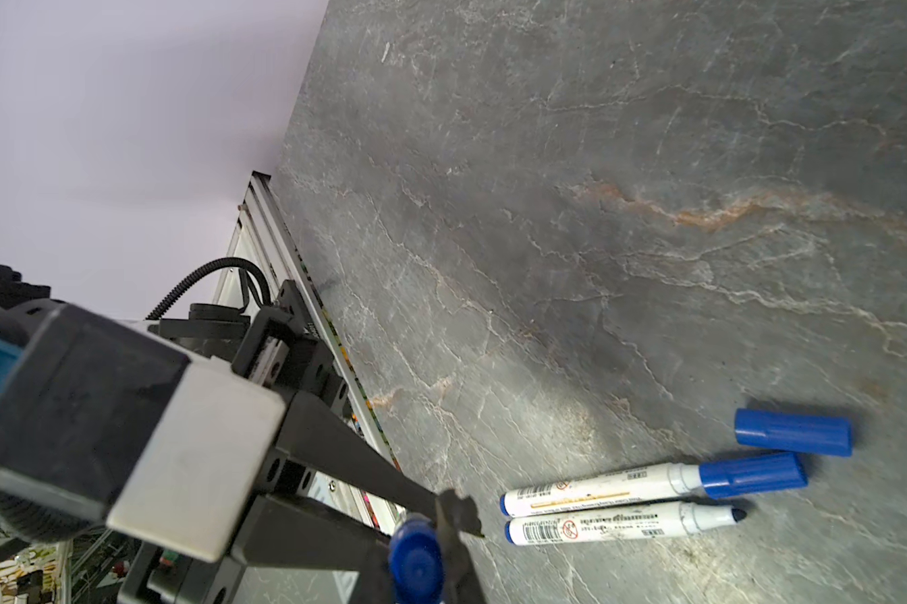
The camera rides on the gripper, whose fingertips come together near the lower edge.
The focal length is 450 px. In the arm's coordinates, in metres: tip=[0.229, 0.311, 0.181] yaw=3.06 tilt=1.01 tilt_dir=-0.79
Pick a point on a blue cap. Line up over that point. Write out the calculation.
Blue cap: pixel (798, 433)
Spot straight below the gripper: (694, 465)
Error right in the image: about 0.037 m
Error up in the image: about 0.017 m
Image right, in the arm's axes = (cos(yaw), sin(yaw)) = (cos(3.06), sin(3.06)) = (-0.997, 0.082)
Image up, in the arm's axes = (-sin(yaw), cos(yaw)) = (-0.082, -0.997)
Move = error right * image right + error up * image up = 0.037 * (-0.997, 0.082) + 0.017 * (-0.082, -0.997) = (-0.038, -0.014) m
Target = tip + move = (0.229, 0.311) + (-0.038, -0.014) = (0.191, 0.297) m
Distance to move = sqrt((-0.038)^2 + (-0.014)^2) = 0.040 m
Already lined up (within 0.02 m)? 0.040 >= 0.02, so no
